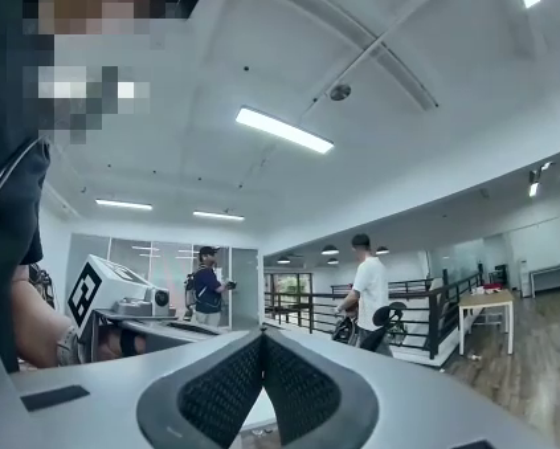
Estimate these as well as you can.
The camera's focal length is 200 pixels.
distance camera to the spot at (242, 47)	1.7 metres
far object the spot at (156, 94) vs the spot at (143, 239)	the spot at (143, 239)
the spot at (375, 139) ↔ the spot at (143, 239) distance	5.5 metres
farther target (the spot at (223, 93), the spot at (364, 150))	the spot at (364, 150)
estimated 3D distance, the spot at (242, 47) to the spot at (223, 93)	0.7 metres
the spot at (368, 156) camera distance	3.2 metres
